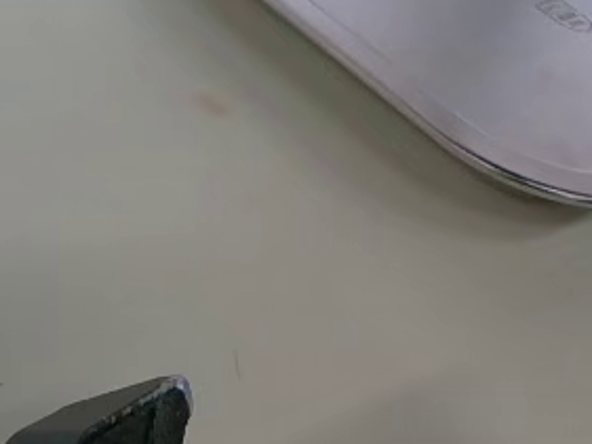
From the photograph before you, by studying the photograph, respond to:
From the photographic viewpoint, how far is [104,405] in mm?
87

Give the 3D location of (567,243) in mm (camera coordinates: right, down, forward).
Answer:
(74, 6, 221)

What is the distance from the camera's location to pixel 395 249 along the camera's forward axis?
20.3cm

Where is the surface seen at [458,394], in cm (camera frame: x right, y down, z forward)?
(3.5, 3.7, 17.4)

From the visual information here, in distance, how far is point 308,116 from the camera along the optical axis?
0.24 meters

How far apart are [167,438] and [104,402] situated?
0.037ft

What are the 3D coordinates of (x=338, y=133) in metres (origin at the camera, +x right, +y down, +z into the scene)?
(0.012, -0.024, 0.233)

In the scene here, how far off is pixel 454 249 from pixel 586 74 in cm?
14.5

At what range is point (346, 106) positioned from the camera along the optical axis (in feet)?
0.80

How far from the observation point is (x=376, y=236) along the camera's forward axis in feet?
0.67

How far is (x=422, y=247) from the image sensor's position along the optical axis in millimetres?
205

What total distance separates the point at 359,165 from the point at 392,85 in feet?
0.07

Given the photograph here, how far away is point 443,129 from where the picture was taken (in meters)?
0.21

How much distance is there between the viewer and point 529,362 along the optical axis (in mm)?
184

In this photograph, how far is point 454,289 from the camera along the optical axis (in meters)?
0.20
